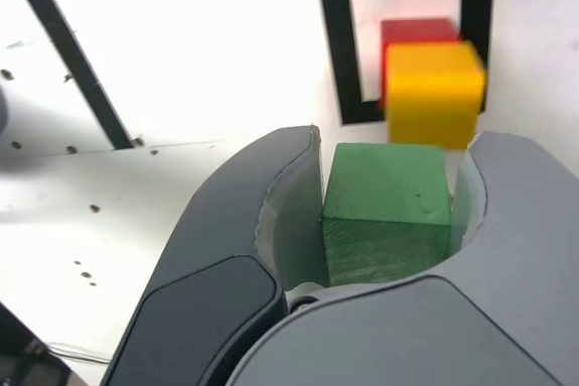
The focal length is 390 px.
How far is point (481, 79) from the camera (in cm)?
16.7
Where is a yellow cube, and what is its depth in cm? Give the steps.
Position in the image: (433, 92)
Edges: (386, 93), (483, 96)
Size in pixels = √((483 - 386)² + (96 - 93)²) = 97 px
True size ≈ 4.2 cm
Distance from the camera = focal length × true size / size in pixels = 390 × 4.2 / 97 = 16.9 cm
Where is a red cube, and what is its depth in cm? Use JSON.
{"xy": [414, 31], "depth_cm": 21.2}
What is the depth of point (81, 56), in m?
0.273
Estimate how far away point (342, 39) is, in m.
0.244
